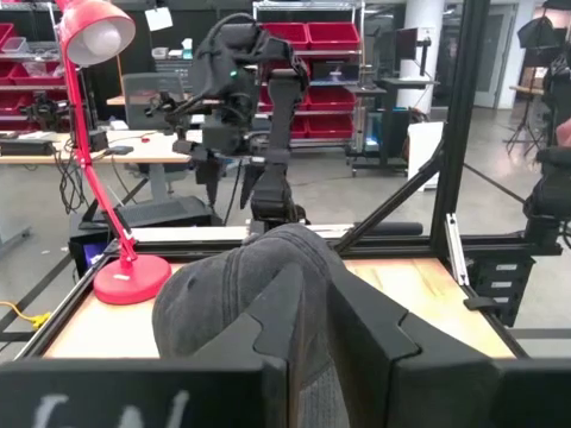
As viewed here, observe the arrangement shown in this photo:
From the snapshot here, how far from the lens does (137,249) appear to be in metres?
0.867

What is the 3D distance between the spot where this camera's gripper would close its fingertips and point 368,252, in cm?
76.5

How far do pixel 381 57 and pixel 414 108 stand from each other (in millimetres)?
619

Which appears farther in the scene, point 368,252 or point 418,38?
point 418,38

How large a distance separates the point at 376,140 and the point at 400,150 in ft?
0.918

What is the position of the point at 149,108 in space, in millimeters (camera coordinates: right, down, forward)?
(-870, -672, 2448)

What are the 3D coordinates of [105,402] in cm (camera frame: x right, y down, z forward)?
(-1.6, 1.7, 3.4)

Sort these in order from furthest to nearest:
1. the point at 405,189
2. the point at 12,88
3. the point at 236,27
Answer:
the point at 12,88 > the point at 405,189 > the point at 236,27

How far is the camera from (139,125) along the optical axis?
2.629m

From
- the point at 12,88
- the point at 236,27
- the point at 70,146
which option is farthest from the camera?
the point at 12,88

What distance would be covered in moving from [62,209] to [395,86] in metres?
3.212

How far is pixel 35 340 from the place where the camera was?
59.1 cm

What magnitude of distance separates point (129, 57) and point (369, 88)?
2.362 m

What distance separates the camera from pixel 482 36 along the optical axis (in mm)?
674

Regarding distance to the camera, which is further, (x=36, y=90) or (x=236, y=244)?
(x=36, y=90)

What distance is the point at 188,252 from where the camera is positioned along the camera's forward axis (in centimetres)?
85.4

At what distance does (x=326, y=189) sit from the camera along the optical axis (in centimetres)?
367.9

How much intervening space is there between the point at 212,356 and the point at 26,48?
4.616m

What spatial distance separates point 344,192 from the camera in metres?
3.617

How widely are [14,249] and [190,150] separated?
2.767 m

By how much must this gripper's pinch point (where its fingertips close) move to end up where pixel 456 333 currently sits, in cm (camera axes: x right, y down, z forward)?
(27.1, 17.6, 52.1)

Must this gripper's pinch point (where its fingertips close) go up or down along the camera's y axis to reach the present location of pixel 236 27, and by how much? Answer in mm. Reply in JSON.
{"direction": "up", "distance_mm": 291}

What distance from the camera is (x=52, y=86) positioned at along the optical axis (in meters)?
3.574

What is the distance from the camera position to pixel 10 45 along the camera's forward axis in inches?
141.87

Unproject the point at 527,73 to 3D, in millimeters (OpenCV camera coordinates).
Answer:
(3006, -1751, 4788)

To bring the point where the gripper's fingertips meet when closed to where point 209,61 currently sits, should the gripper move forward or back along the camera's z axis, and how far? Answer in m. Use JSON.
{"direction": "forward", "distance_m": 0.402}
